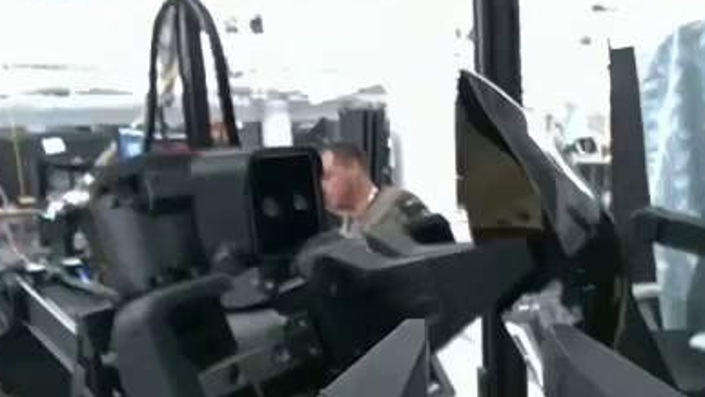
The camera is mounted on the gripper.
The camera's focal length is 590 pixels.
What's the depth to the spot at x=638, y=26? No need to be exact. ~2.2 m.
What depth would a depth sensor at the camera report for the spot at x=689, y=323? No need to be exact. ~1.8 m.
What is the true 3D distance from the spot at x=30, y=141 to the spot at x=368, y=396? No need to be exact. ~5.1 m.
Estimate the camera's range to the spot at x=30, y=141. No need to be exact. ~4.6 m.
Depth of the spot at x=64, y=275 from the viewer? No need to be exact. ~0.5 m.
Could you estimate how far the spot at x=367, y=61 is from the camera? No need to be exact. ~4.9 m.
Please tell me the depth of the spot at x=478, y=381 as seen from the camera. No need to be exact. ~0.5 m.
Quick check: how far is the spot at x=64, y=275 from the spot at x=689, y=323? No need to be exact. ~1.9 m.
